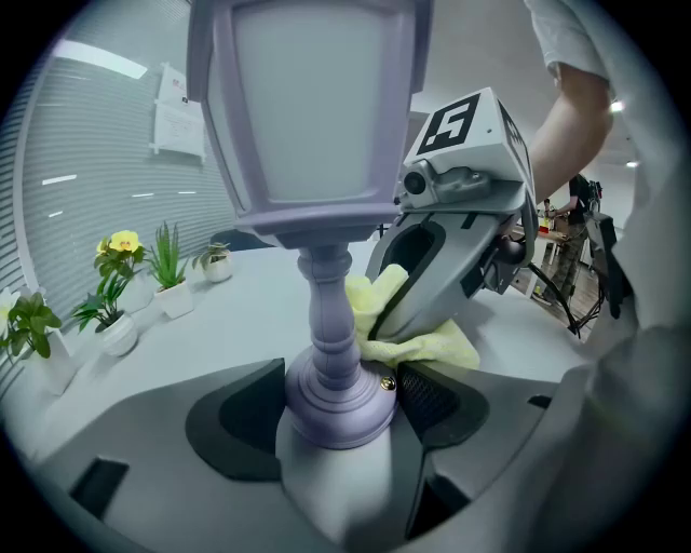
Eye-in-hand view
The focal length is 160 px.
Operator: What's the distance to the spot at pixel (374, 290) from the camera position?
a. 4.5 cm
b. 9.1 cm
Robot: b
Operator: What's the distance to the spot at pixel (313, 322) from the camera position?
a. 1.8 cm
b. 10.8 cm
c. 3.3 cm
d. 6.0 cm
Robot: d
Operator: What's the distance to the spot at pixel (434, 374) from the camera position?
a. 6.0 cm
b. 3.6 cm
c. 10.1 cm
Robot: a
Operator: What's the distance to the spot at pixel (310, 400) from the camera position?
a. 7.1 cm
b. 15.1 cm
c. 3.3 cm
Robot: a
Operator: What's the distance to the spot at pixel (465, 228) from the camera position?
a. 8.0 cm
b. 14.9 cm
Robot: a
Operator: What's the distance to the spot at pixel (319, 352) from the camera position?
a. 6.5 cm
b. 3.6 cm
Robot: a
